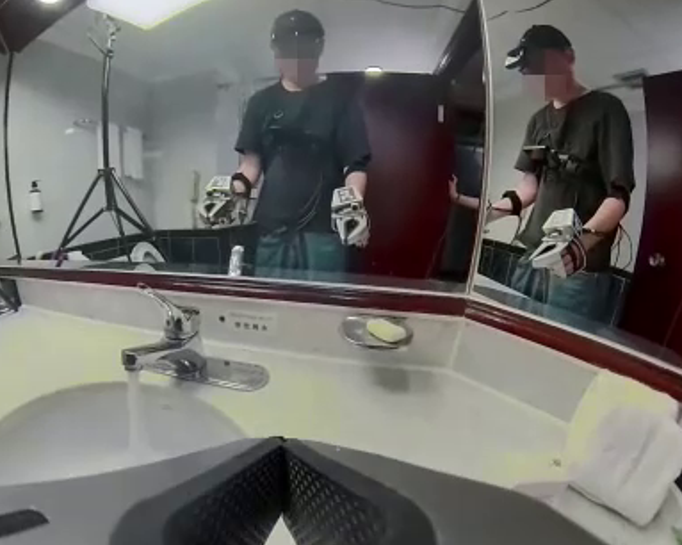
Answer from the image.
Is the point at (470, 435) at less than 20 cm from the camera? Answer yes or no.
no
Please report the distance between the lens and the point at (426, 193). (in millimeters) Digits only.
1677
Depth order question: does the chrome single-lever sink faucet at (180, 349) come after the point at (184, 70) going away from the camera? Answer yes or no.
no
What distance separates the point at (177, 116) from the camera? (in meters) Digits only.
1.626
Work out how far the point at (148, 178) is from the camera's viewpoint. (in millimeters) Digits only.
1638
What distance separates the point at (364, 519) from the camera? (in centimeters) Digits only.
5.7
